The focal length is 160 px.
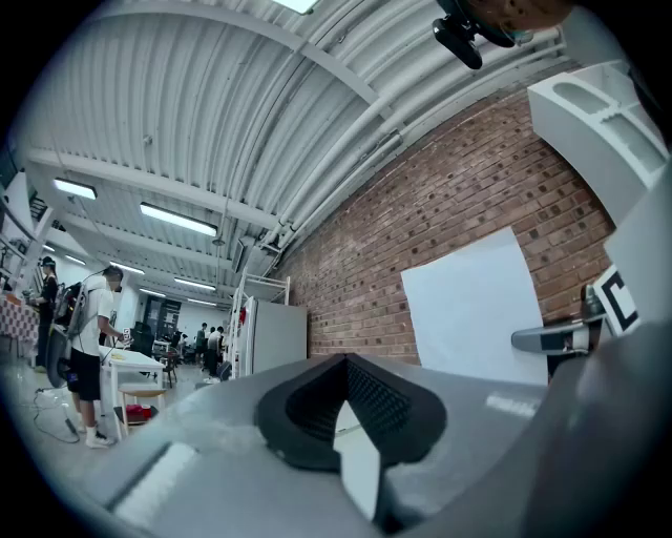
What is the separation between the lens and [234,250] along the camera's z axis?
115.06 inches

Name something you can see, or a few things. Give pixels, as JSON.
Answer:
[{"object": "sheet", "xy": [474, 310]}]

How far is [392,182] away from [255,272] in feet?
9.839

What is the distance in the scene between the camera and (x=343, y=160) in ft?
4.047

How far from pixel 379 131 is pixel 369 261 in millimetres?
992

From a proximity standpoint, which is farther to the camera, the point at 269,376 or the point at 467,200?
the point at 467,200

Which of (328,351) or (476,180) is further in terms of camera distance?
(328,351)

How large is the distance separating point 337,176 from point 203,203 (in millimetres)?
1745

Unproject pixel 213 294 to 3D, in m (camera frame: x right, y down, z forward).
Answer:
(-3.524, 0.639, 3.754)

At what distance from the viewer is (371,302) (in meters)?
1.023

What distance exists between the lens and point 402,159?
41.56 inches

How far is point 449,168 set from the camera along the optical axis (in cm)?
73.7

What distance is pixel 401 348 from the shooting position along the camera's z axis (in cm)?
77.5

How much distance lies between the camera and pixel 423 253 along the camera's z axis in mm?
806

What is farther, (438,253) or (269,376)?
(438,253)

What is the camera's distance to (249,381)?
2.40 inches

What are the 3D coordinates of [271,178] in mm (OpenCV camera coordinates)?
(-807, -1125, 1646)

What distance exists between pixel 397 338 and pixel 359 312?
33.3 centimetres
